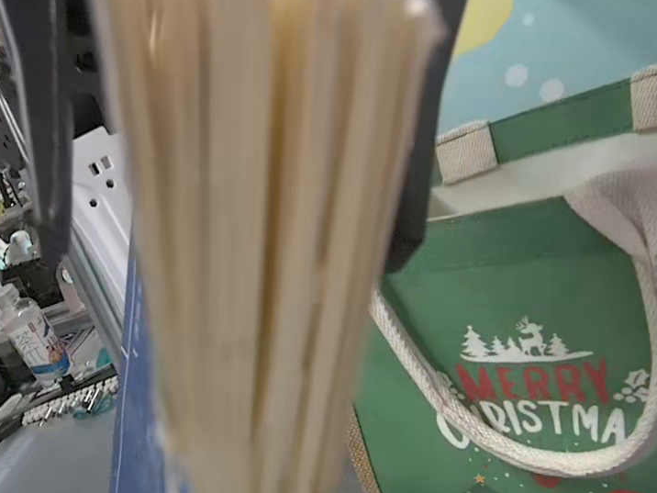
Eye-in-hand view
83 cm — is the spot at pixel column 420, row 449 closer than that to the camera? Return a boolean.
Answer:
true
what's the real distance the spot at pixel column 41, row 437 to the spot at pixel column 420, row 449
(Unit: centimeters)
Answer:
63.1 cm
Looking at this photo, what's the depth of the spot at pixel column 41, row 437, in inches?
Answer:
31.7 in
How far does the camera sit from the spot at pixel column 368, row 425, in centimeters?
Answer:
41.9 cm
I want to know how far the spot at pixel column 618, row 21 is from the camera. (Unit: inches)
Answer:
26.6 in
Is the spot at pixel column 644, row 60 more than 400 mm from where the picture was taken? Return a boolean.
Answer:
true
